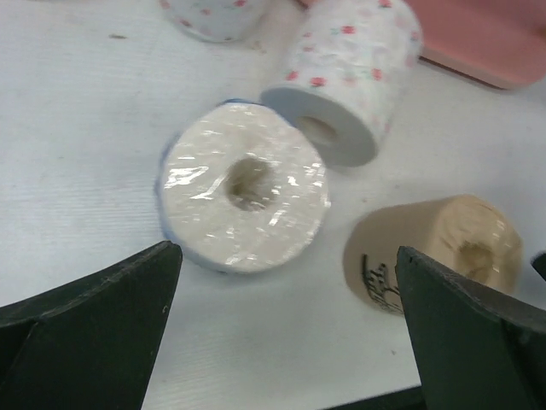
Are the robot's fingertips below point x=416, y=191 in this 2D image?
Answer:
yes
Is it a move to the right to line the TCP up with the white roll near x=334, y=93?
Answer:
yes
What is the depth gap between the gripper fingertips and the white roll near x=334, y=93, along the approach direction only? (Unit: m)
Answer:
0.150 m
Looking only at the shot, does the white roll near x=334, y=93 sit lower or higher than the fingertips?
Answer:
higher
